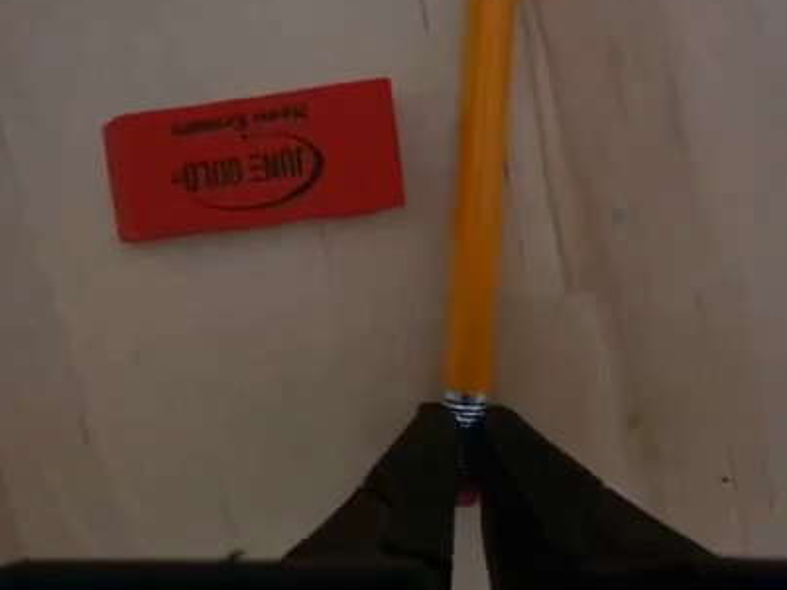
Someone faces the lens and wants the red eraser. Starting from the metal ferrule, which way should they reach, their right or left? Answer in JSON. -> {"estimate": "right"}
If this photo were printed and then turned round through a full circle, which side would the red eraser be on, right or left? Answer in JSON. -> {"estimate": "left"}
